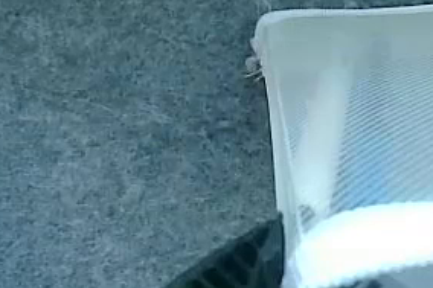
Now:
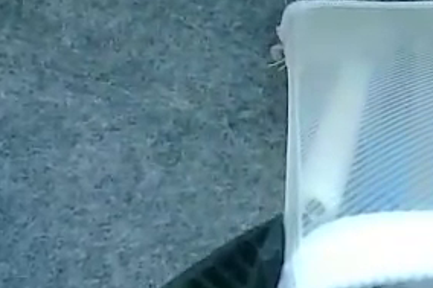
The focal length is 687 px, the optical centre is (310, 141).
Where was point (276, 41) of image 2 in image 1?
[250, 52]
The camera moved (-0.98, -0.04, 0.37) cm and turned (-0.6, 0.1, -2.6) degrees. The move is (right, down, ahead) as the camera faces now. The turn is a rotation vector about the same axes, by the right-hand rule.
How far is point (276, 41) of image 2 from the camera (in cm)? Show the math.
Same point in image 1: (250, 52)
Lens distortion: small
With the camera's turn undone = (250, 52) rotated by (0.6, -0.1, 2.6) degrees = (253, 42)
Shift in x = 253 - 276 = -23 px
Pixels from centre = 253 - 310 = -57 px
Depth = (focal length × move right - pixels from centre × move ahead) / shift = (687 × (-0.98) - (-57) × 0.37) / (-23) = (-673.26 - (-21.09)) / (-23) = -652.17 / (-23) = 28.4 cm
